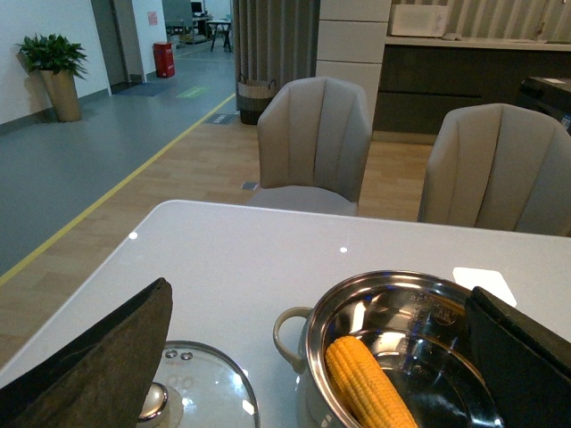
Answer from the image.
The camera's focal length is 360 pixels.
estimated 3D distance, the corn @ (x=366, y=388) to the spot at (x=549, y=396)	30 centimeters
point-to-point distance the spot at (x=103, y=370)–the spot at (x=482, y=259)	78 centimeters
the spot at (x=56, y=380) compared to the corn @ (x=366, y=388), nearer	the spot at (x=56, y=380)
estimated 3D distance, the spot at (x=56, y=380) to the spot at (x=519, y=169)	131 centimeters
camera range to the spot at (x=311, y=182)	155 centimeters
